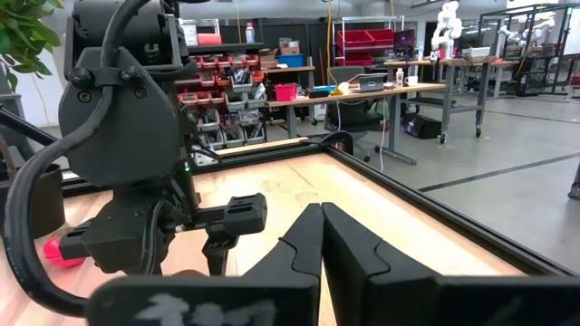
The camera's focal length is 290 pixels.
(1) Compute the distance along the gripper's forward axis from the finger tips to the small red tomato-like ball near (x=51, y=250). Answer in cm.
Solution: 21.4
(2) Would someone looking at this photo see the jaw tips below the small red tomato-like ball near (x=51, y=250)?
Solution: no
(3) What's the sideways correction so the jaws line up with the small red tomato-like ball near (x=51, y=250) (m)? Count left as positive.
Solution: 0.321
